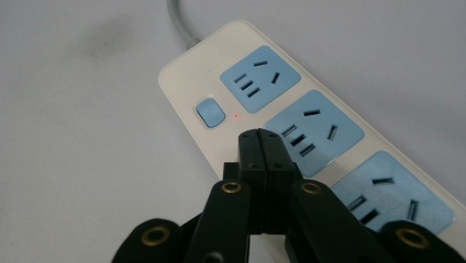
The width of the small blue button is 1.1 centimeters.
